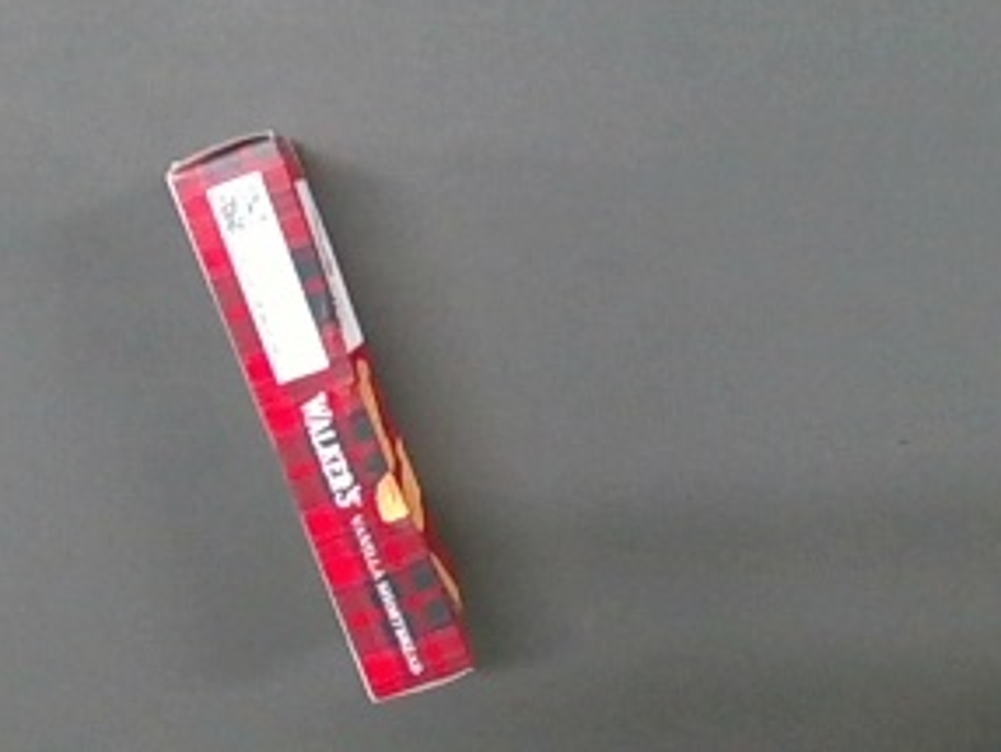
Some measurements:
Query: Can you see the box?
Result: Yep
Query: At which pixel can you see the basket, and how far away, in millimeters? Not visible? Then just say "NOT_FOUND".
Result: NOT_FOUND
